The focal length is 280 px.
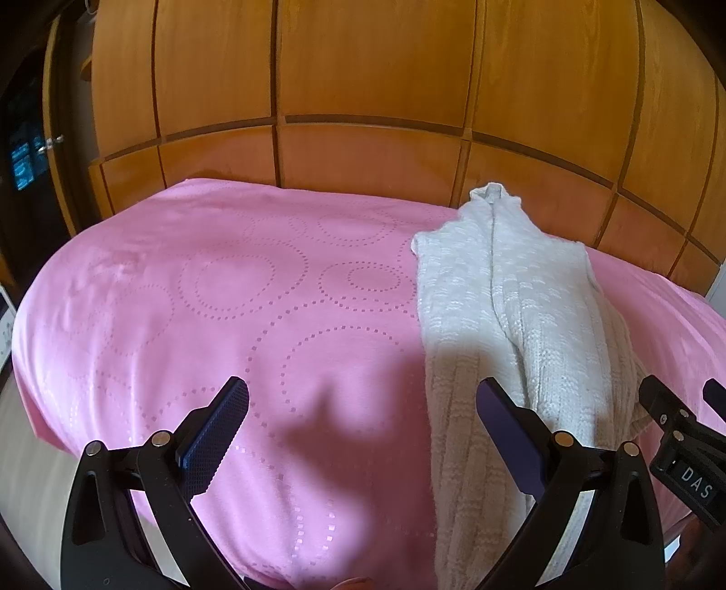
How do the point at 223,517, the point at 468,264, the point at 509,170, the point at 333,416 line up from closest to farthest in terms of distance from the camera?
the point at 223,517 → the point at 333,416 → the point at 468,264 → the point at 509,170

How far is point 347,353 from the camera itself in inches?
9.50

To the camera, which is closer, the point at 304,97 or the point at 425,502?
the point at 425,502

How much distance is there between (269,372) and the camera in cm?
22.0

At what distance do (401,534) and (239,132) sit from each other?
2.259ft

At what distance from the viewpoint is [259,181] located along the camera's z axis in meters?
0.56

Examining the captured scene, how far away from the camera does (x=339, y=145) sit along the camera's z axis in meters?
0.47

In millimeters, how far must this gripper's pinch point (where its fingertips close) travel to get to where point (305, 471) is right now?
91

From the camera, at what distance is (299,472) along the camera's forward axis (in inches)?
6.30

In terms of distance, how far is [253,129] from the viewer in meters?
0.47

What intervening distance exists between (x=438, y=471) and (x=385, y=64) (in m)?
0.53

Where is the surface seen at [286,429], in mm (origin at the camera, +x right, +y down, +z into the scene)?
(-55, 91, 184)

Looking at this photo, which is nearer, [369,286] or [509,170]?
[369,286]

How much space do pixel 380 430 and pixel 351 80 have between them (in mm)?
511

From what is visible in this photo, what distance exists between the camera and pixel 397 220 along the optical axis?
439 mm

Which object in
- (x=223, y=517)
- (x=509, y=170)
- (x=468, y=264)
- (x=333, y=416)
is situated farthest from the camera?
(x=509, y=170)

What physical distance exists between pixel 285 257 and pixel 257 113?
14.40 inches

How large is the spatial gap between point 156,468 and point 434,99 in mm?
520

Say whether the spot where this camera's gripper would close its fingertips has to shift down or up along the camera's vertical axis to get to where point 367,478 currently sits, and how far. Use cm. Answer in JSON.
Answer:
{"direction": "down", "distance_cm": 8.1}

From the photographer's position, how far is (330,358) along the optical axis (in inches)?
9.28

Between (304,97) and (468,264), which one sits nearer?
(468,264)

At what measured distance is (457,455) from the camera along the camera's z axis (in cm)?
13.0

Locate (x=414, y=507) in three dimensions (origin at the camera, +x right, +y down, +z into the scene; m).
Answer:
(0.034, 0.133, 0.145)

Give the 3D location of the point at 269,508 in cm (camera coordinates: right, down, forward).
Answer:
(-6.0, 13.2, 13.8)

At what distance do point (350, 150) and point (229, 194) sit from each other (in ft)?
0.91

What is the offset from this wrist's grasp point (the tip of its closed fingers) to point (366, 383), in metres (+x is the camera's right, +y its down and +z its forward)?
(0.004, 0.029, 0.088)

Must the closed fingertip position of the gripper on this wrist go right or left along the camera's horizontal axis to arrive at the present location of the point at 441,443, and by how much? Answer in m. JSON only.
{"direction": "right", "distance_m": 0.045}
